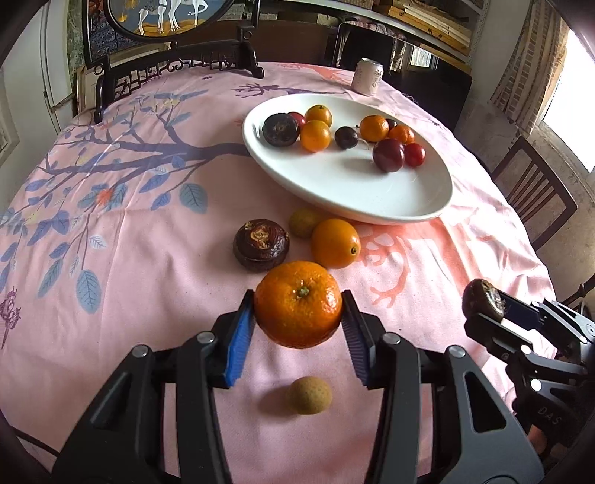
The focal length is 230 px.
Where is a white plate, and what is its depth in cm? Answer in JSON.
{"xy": [420, 209], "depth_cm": 21.1}
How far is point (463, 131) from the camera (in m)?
1.172
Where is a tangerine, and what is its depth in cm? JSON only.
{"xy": [298, 303], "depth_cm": 9.9}
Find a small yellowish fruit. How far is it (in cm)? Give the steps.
Position in the image: (303, 222)
Endpoints: (294, 235), (311, 210)
Apparent span = √((311 - 294)² + (235 - 210)²) = 30 px
Physical span ≈ 2.3 cm
Distance from the camera = focal length × physical span / apparent span = 230 × 2.3 / 30 = 17.6 cm
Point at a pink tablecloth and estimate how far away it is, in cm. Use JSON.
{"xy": [149, 283], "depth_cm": 13.8}
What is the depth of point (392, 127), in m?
0.274
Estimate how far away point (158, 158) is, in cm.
21.6
